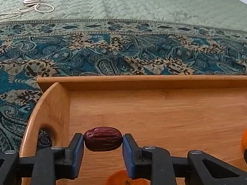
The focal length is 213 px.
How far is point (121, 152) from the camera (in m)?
0.206
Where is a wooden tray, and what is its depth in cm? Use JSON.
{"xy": [151, 80], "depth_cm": 27.7}
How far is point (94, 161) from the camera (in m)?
0.197
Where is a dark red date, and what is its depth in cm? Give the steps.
Position in the image: (103, 138)
Edges: (102, 126), (104, 151)
Apparent size = √((104 − 102)² + (151 − 126)²) = 25 px
True size ≈ 1.9 cm
Distance = focal length × true size ÷ apparent size = 213 × 1.9 ÷ 25 = 16.2 cm
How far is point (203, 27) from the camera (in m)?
0.528
